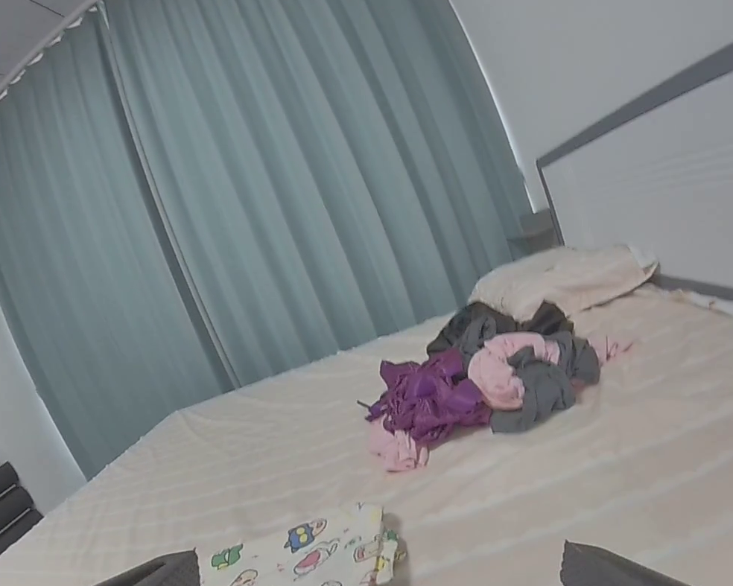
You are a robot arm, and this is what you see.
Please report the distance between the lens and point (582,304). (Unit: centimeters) Roughly 91.1 cm
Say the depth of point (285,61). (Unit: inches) Roughly 71.0 in
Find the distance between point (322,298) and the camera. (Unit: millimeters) Roughly 1902 mm
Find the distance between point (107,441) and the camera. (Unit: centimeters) Roughly 213.6 cm
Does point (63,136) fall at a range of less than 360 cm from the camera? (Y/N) Y
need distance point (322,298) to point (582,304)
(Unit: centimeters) Roughly 125.2 cm
